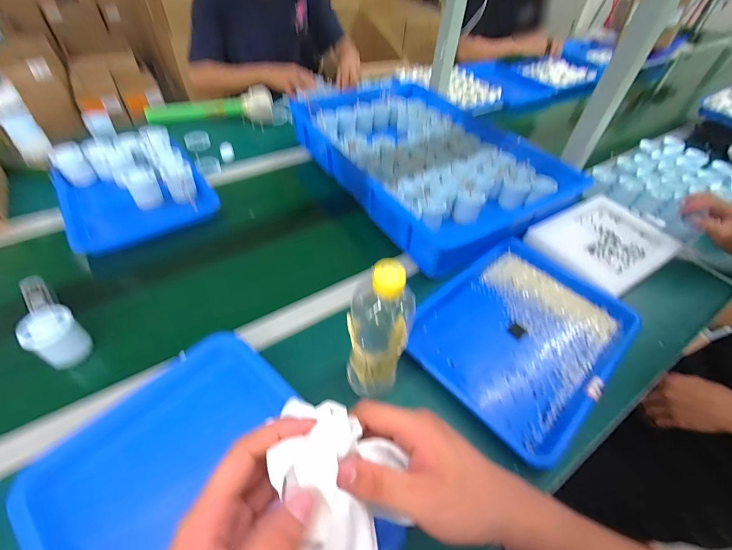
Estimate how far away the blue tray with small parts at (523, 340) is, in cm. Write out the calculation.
Edge pixels: (423, 301), (591, 410)
True span: about 31.0 cm
Apparent span = sqrt((591 - 423)^2 + (410 - 301)^2) = 200 px
Focal length: about 340 px
Distance from the camera = focal length * true span / apparent span = 340 * 31.0 / 200 = 52.7 cm
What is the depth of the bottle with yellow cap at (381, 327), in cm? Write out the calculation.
Edge pixels: (396, 259), (358, 395)
True span: about 15.9 cm
Apparent span = sqrt((396 - 358)^2 + (395 - 259)^2) = 141 px
Distance from the camera = focal length * true span / apparent span = 340 * 15.9 / 141 = 38.3 cm
